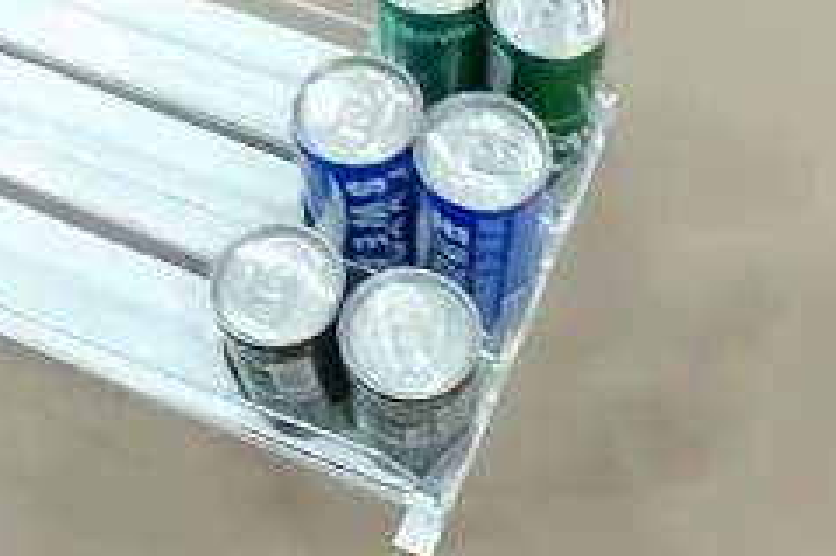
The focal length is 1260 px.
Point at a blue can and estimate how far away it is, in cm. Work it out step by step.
Location: (362, 113)
Edge pixels: (302, 164), (411, 164)
Size in pixels = 411 - 302 = 109 px
Actual size ≈ 4.2 cm
Distance from the camera = focal length · actual size / size in pixels = 1260 · 4.2 / 109 = 48.6 cm
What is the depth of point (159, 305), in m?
0.593
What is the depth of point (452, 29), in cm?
51.0
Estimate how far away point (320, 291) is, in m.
0.469
